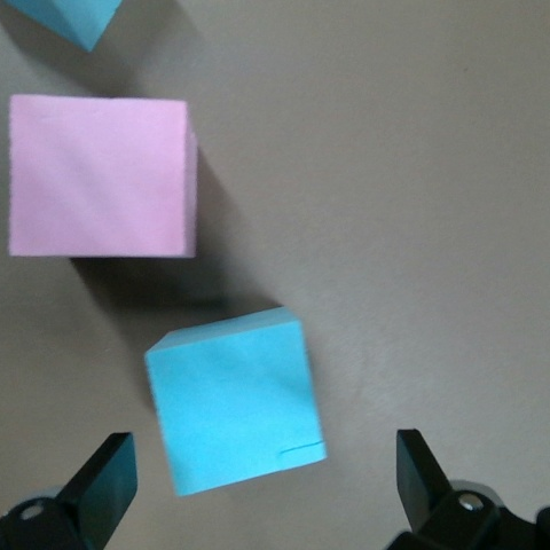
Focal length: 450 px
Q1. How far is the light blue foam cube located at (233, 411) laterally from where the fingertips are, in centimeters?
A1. Close to 1.4 cm left.

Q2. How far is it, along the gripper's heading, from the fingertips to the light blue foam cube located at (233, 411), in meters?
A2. The light blue foam cube located at (233, 411): 0.013 m.

